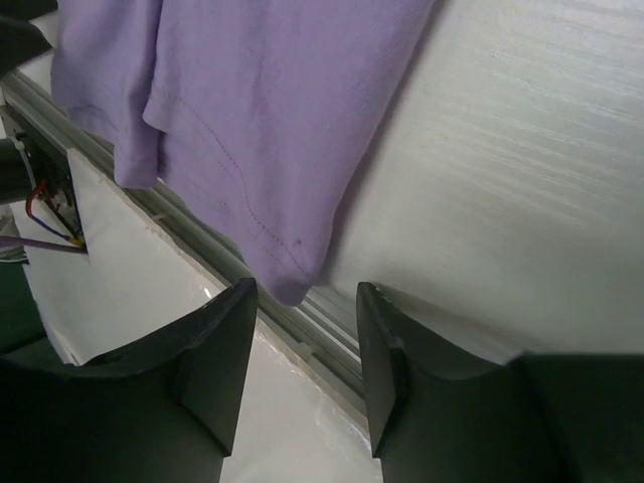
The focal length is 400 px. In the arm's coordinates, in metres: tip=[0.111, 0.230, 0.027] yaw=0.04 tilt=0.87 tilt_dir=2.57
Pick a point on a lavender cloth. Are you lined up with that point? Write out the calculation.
Lavender cloth: pixel (256, 105)
Spot straight below the gripper: (336, 275)
Gap right in the picture: about -0.039 m
Gap up in the picture: about 0.064 m
Picture right, in the arm's axes = (cos(yaw), sin(yaw)) = (cos(0.04), sin(0.04)) = (0.999, 0.040)
Picture up, in the arm's axes = (-sin(yaw), cos(yaw)) = (-0.040, 0.999)
Move = gap right * picture right + gap up * picture up = -0.039 * (0.999, 0.040) + 0.064 * (-0.040, 0.999) = (-0.042, 0.062) m
Goal = tip + move = (0.111, 0.230) + (-0.042, 0.062) = (0.069, 0.292) m
Length of the move = sqrt((-0.042)^2 + 0.062^2) = 0.075 m
Lined up (within 0.02 m)? 0.075 >= 0.02, so no
